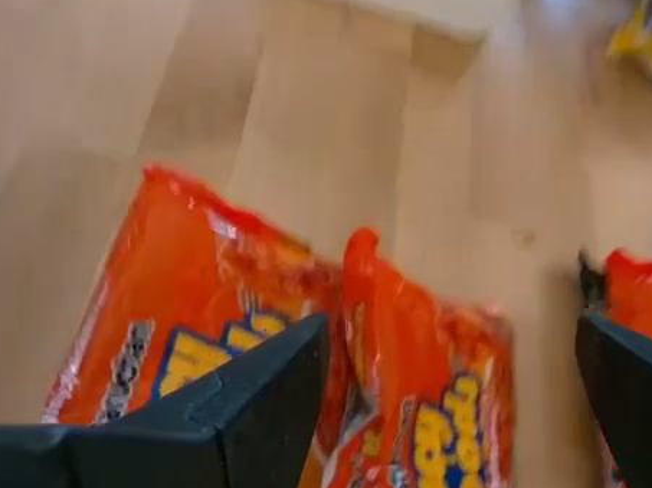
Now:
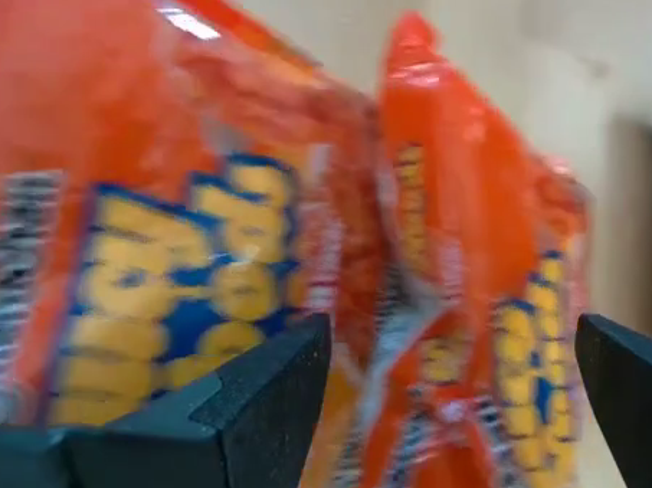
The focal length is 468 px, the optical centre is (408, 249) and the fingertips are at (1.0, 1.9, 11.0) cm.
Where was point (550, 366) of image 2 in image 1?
[463, 454]
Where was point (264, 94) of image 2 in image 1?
[274, 272]
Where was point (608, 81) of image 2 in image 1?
[535, 243]
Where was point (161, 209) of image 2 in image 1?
[208, 344]
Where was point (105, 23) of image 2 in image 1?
[187, 236]
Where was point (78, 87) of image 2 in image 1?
[171, 271]
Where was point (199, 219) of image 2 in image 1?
[230, 349]
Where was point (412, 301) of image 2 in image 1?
[359, 407]
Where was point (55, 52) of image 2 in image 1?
[161, 253]
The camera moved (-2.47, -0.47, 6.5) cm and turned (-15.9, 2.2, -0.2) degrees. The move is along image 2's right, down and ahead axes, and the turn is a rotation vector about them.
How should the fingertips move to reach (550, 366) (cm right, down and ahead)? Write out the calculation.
Match in image 1: (463, 454)
Lens distortion: small
Without the rotation = (463, 454) rotated by (15.9, -2.2, 0.2) degrees = (441, 312)
Disparity in x = 441 - 550 = -109 px
Pixels from centre = 441 - 408 = 33 px
Depth = (focal length × move right - pixels from centre × move ahead) / disparity = (468 × (-2.47) - 33 × 6.5) / (-109) = (-1155.96 - 214.5) / (-109) = -1370.46 / (-109) = 12.6 cm
Right of the camera = (x - centre x) × depth / focal length = (550 - 408) × 12.6 / 468 = 3.8 cm
Down from the camera = (y - centre y) × depth / focal length = (366 - 249) × 12.6 / 468 = 3.1 cm
From the fingertips = (right, down, depth) - fingertips = (3.8, 3.1, 12.6) - (1.0, 1.9, 11.0) = (2.8, 1.2, 1.6) cm
Is that point where the fingertips would close? maybe
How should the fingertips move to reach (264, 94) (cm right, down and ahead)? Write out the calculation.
Match in image 1: (274, 272)
Lens distortion: small
Without the rotation = (274, 272) rotated by (15.9, -2.2, 0.2) degrees = (251, 139)
Disparity in y = 139 - 94 = 45 px
Pixels from centre = 139 - 249 = -110 px
Depth = (focal length × move down - pixels from centre × move ahead) / disparity = (468 × (-0.47) - (-110) × 6.5) / 45 = (-219.96 - (-715)) / 45 = 495.04 / 45 = 11.0 cm
Right of the camera = (x - centre x) × depth / focal length = (264 - 408) × 11.0 / 468 = -3.4 cm
Down from the camera = (y - centre y) × depth / focal length = (94 - 249) × 11.0 / 468 = -3.6 cm
From the fingertips = (right, down, depth) - fingertips = (-3.4, -3.6, 11.0) - (1.0, 1.9, 11.0) = (-4.4, -5.5, 0.0) cm
Is that point where the fingertips would close? no
